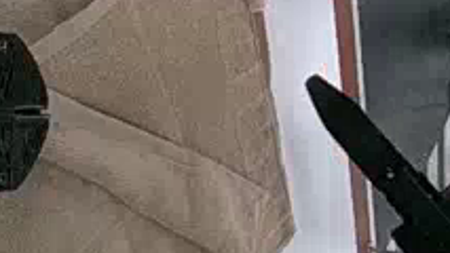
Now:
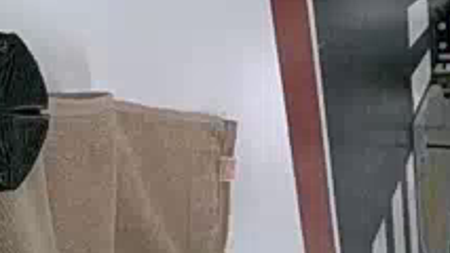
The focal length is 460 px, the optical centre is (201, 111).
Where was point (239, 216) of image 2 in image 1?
[290, 164]
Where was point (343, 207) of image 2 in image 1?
hidden
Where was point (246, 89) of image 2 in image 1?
[299, 29]
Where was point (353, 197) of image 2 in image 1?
hidden
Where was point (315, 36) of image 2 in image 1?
out of view
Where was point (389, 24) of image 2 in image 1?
out of view
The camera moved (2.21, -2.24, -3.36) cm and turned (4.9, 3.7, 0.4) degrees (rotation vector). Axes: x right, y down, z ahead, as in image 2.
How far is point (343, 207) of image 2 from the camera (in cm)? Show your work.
Same point in image 1: hidden, so can't triangulate
Depth by eye ≈ 364.9 cm
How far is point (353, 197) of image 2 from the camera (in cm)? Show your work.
Same point in image 1: hidden, so can't triangulate
Depth by eye ≈ 391.2 cm
